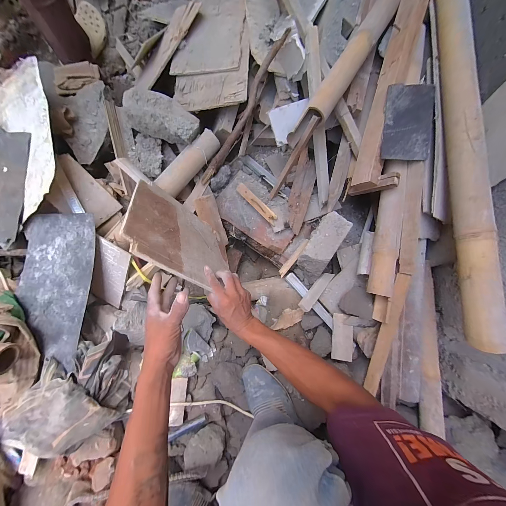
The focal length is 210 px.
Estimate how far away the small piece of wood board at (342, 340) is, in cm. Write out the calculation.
Edges: (344, 314), (342, 361)
Actual size ≈ 13.5 cm
Size in the image = sqrt((344 - 342)^2 + (361 - 314)^2) = 47 px
Depth = focal length * actual size / size in the image = 210 * 13.5 / 47 = 60.3 cm
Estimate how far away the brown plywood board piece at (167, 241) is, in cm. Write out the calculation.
Edges: (131, 198), (227, 270)
Actual size ≈ 27.2 cm
Size in the image = sqrt((227 - 131)^2 + (270 - 198)^2) = 120 px
Depth = focal length * actual size / size in the image = 210 * 27.2 / 120 = 47.6 cm
